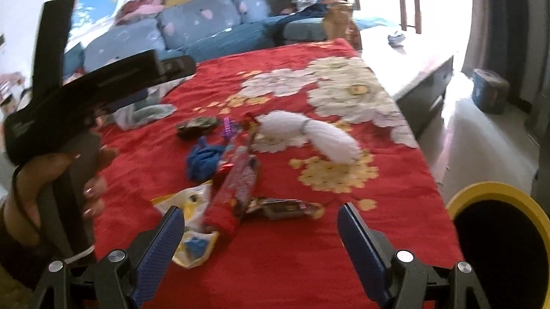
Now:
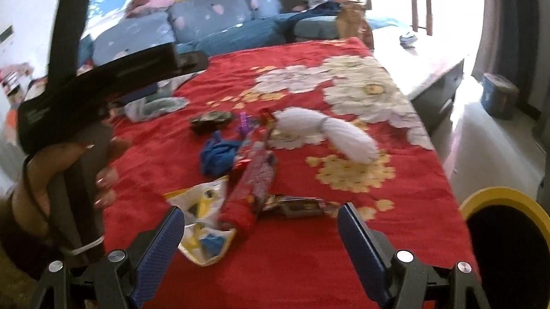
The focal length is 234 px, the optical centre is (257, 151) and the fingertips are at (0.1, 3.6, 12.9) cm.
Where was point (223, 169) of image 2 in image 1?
[208, 174]
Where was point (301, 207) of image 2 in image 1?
[283, 209]
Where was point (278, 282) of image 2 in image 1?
[261, 283]
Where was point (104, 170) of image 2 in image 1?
[92, 180]
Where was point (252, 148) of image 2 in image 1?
[235, 152]
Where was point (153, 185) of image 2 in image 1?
[141, 191]
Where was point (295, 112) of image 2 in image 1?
[278, 115]
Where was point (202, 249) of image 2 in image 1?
[186, 251]
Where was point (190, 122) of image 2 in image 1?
[177, 129]
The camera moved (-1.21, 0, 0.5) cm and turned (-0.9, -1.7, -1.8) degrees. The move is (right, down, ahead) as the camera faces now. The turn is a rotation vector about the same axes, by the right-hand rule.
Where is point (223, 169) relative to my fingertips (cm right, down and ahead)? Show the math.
Match in image 1: (208, 174)
Lens distortion: small
With the camera's turn undone = (208, 174) rotated by (0.9, 1.7, 1.8) degrees = (215, 169)
Shift in x = 215 − 223 = -8 px, too small to triangulate
Depth by eye ≈ 27.3 cm
Right of the camera = (x − centre x) × depth ÷ focal length = (223 − 257) × 27.3 ÷ 234 = -4.0 cm
Down from the camera = (y − centre y) × depth ÷ focal length = (169 − 151) × 27.3 ÷ 234 = 2.1 cm
From the fingertips = (right, down, depth) − fingertips = (-4.0, 2.1, 27.3) − (0.1, 3.6, 12.9) = (-4.1, -1.5, 14.4) cm
Between the fingers? no
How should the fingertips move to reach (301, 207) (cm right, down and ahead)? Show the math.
Match in image 1: (283, 209)
Lens distortion: too large to triangulate
Depth by eye ≈ 20.9 cm
Right of the camera ≈ 4.0 cm
Down from the camera ≈ 5.2 cm
From the fingertips = (right, down, depth) − fingertips = (4.0, 5.2, 20.9) − (0.1, 3.6, 12.9) = (3.9, 1.6, 8.0) cm
Between the fingers? no
